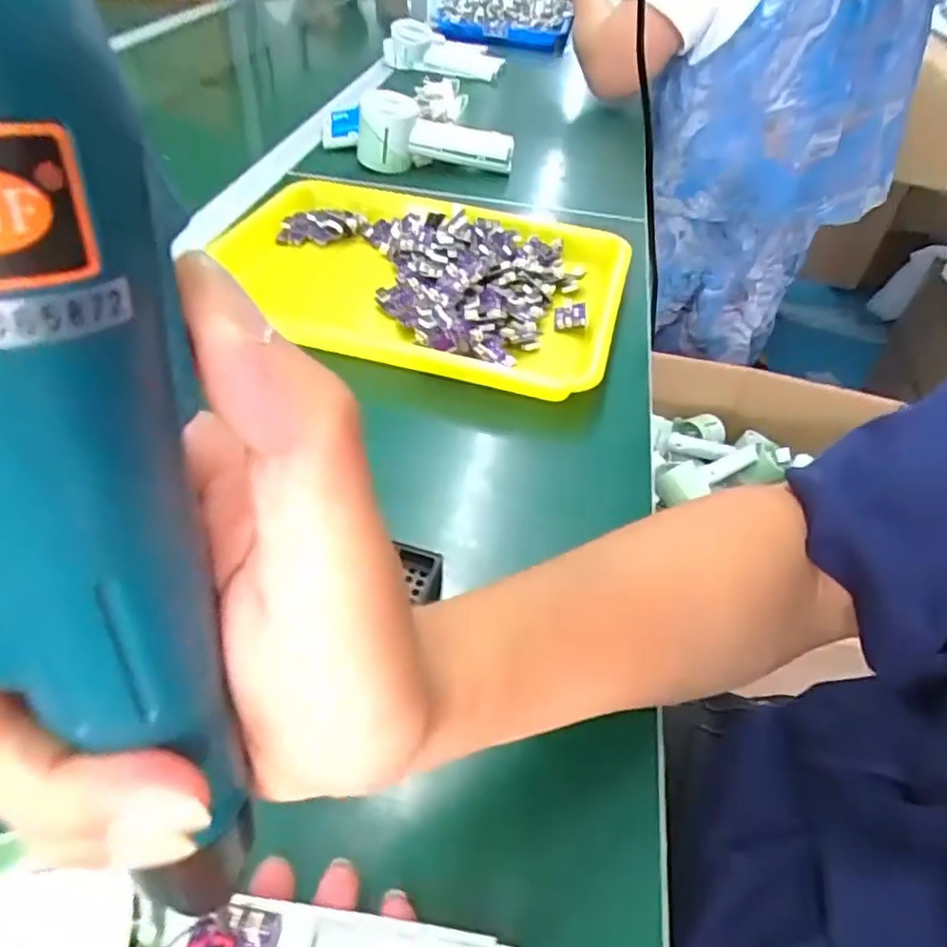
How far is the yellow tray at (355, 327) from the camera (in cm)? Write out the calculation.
Edges: (212, 244), (615, 332)
Real size ≈ 34.8 cm
Size in the image = sqrt((615 - 212)^2 + (332 - 244)^2) = 412 px
Focal length ≈ 650 px
Distance from the camera = focal length * real size / size in the image = 650 * 34.8 / 412 = 54.9 cm
